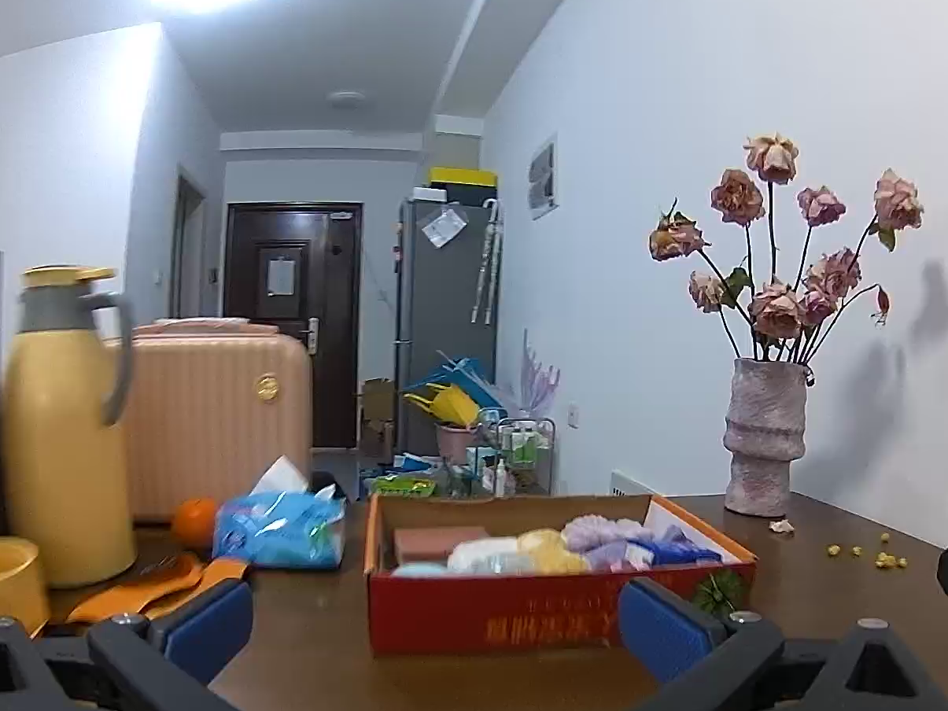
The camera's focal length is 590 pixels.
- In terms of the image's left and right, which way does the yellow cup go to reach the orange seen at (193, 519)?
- Right
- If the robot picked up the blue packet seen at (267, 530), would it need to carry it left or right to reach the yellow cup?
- Left
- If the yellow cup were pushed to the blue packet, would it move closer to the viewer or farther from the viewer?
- Farther
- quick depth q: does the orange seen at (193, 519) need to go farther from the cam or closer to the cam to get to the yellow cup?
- Closer
